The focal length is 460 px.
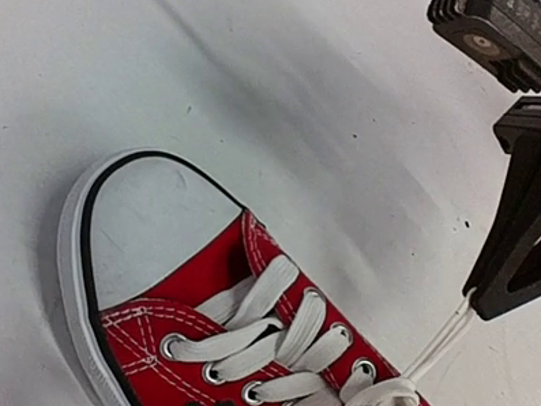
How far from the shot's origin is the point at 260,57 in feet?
0.943

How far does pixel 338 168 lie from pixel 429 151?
0.316ft

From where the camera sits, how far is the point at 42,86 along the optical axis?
0.204m

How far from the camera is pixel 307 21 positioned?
333 mm

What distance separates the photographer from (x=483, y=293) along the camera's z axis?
17.3 centimetres

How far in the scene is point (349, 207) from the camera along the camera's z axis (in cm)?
26.3

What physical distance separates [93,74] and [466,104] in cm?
32.3

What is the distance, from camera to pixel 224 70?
26.7cm

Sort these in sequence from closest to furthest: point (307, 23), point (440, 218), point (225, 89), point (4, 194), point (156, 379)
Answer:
point (156, 379) → point (4, 194) → point (225, 89) → point (440, 218) → point (307, 23)

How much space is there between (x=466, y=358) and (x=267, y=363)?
0.538ft

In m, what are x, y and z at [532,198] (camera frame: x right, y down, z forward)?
(0.108, -0.001, 0.171)

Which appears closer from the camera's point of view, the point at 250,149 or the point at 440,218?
the point at 250,149

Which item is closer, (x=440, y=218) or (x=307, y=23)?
(x=440, y=218)

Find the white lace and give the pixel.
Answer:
[389,399]

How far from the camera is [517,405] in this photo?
25.9 cm

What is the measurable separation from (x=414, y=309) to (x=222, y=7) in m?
0.229

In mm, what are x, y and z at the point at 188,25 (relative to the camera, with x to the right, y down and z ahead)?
(-50, -111, 272)

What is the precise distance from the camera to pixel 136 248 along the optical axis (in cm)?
14.7
